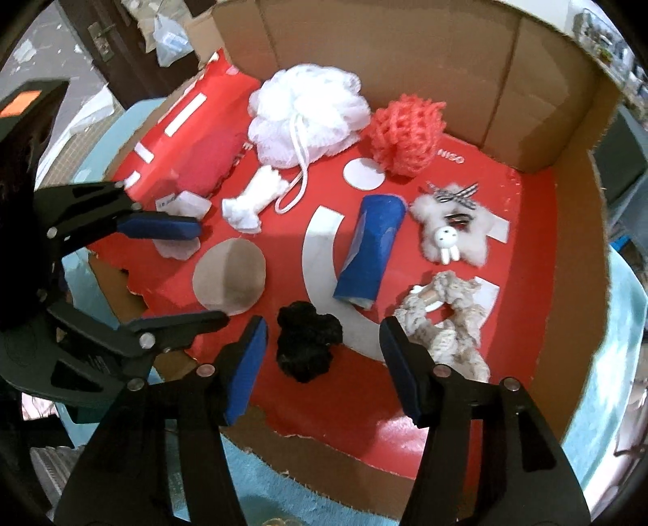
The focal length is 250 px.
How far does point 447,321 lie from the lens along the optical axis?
0.123 metres

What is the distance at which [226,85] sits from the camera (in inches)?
8.59

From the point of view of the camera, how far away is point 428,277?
14.8cm

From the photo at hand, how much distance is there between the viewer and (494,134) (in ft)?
0.498

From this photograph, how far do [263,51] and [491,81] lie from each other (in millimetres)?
214

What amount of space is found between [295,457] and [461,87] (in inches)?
10.34

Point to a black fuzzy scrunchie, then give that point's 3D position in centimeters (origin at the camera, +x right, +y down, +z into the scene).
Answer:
[308,344], at (-0.6, 4.0, 11.1)

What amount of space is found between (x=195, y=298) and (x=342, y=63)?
230 millimetres

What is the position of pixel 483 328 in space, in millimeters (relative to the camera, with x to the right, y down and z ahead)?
(102, 44, 129)

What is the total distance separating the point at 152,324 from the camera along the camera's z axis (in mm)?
93

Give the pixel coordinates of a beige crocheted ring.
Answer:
(450, 320)

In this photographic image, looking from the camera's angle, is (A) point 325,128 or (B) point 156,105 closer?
(A) point 325,128

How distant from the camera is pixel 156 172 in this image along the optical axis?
0.198m

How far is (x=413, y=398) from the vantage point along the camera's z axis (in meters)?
0.067

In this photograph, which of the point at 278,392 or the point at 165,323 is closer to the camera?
the point at 165,323

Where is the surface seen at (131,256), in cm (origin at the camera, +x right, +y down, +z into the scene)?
(-17.7, -0.2, 18.4)

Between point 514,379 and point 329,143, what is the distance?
0.171 m

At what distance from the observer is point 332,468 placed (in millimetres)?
94

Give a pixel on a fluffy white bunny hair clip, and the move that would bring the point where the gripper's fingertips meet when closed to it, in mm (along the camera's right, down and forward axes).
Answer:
(450, 235), offset (75, -50, 6)

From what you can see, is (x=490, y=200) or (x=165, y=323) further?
(x=490, y=200)
